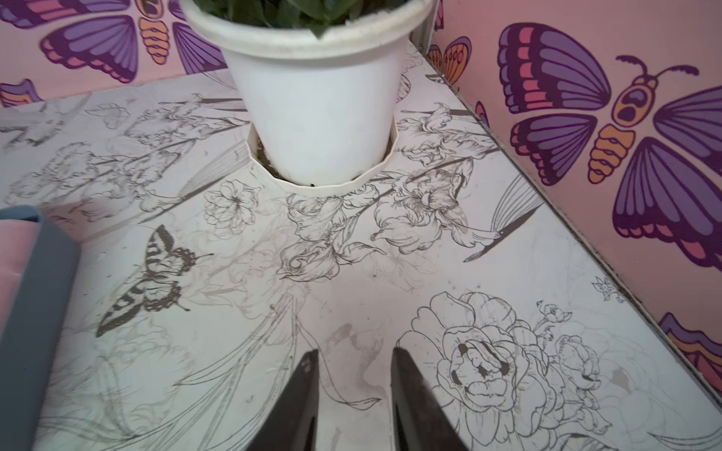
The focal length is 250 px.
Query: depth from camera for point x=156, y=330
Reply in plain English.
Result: 191 millimeters, roughly.
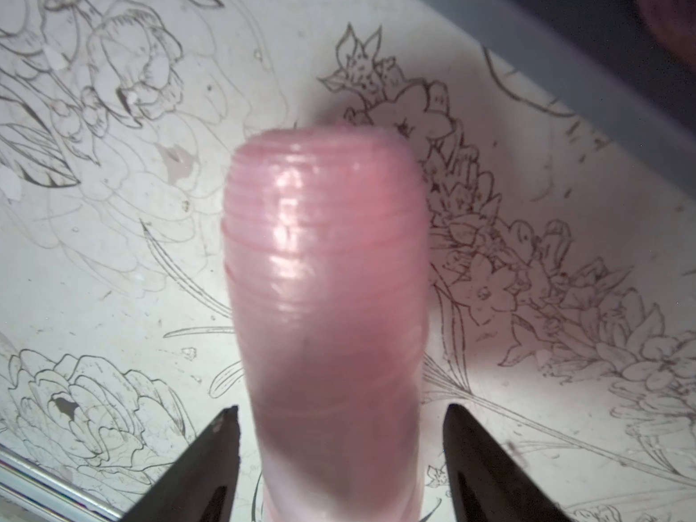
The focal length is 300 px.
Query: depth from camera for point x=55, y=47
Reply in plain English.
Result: 87 millimeters, roughly.
